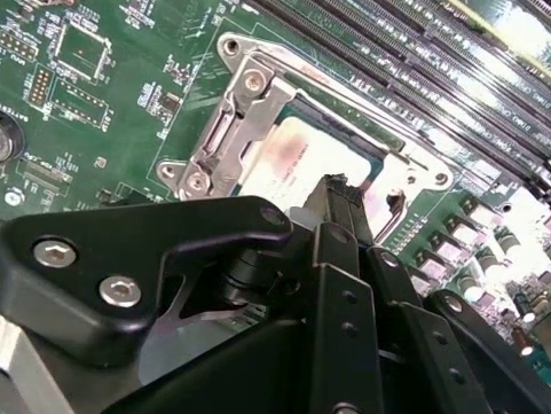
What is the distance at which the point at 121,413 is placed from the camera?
61 millimetres

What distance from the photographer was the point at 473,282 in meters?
0.20

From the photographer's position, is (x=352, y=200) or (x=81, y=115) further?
(x=81, y=115)

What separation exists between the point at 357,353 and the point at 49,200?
167 millimetres

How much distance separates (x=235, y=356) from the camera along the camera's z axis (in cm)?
7.8

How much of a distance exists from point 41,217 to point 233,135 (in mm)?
98

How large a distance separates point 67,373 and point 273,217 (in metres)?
0.06

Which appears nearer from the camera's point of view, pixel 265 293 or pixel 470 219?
pixel 265 293

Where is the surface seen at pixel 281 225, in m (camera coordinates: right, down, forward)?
(0.002, 0.005, 0.115)

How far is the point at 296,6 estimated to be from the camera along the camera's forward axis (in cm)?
15.2

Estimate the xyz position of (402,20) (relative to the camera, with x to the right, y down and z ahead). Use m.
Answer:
(0.042, -0.062, 0.151)

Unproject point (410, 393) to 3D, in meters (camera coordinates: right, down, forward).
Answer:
(0.026, 0.036, 0.084)

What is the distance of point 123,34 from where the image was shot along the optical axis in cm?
16.4

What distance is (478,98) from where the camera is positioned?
161 mm

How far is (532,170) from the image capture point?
0.560 ft

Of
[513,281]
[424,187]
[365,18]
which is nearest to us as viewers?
[365,18]

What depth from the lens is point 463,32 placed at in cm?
15.1

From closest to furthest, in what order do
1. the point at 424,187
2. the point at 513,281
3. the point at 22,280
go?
1. the point at 22,280
2. the point at 424,187
3. the point at 513,281

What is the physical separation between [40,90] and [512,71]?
0.564ft

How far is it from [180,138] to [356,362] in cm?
12.7

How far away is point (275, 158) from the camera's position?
6.78 inches

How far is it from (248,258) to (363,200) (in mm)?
80

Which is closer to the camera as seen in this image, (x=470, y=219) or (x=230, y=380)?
(x=230, y=380)
